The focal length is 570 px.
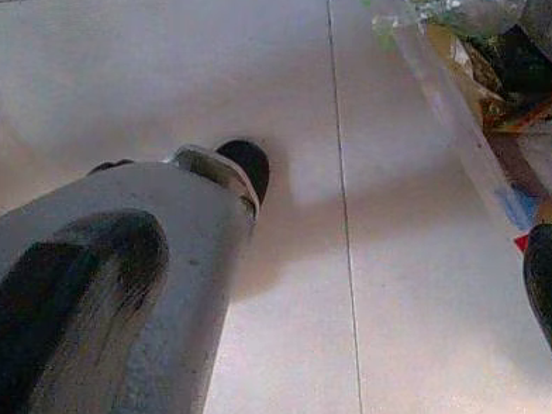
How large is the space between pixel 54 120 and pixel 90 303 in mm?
604

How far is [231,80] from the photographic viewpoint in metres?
0.62

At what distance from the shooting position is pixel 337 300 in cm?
64.1

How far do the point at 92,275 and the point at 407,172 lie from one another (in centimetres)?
56.7

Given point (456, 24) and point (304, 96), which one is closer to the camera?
point (456, 24)

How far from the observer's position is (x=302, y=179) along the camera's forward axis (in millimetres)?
629

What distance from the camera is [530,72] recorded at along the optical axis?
42.2 cm

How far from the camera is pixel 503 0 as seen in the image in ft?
1.28

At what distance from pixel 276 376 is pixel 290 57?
14.11 inches

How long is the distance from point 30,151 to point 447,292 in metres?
0.48

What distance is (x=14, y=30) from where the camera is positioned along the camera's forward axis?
0.61m

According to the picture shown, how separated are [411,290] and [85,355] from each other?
59.1cm

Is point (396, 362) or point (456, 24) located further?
point (396, 362)

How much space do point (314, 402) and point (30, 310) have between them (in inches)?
24.80

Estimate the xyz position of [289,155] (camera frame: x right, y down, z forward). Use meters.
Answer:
(0.015, -0.057, 0.628)

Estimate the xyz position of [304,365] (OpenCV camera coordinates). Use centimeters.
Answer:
(3.3, 17.9, 65.3)

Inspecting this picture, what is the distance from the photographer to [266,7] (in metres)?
0.60

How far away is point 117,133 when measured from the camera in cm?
63.1

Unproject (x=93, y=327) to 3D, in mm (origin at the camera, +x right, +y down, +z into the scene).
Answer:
(-24, 16, 76)

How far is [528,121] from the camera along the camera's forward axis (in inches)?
15.01

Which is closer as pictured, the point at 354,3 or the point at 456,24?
the point at 456,24
